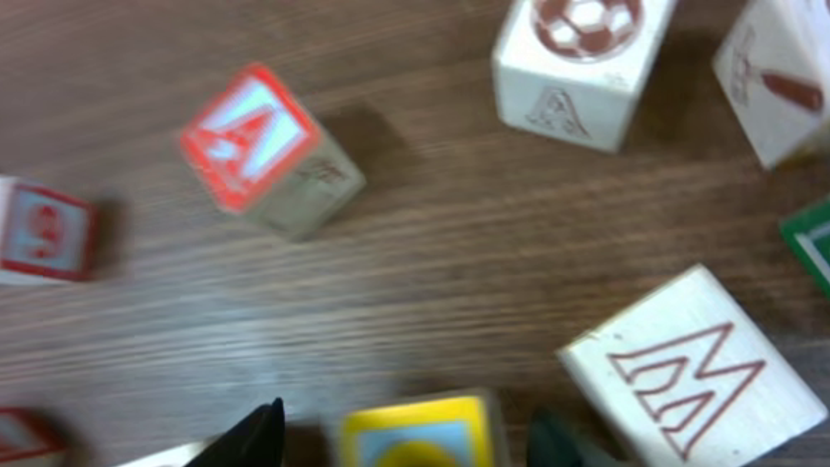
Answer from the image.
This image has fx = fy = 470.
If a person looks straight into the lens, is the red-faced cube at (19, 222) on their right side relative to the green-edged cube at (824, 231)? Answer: yes
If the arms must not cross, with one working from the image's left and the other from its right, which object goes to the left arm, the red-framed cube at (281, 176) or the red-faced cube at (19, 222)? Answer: the red-faced cube
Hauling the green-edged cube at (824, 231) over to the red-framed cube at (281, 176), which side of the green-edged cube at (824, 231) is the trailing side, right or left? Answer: right
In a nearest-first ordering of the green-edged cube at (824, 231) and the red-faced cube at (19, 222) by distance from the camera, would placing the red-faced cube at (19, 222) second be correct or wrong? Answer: correct
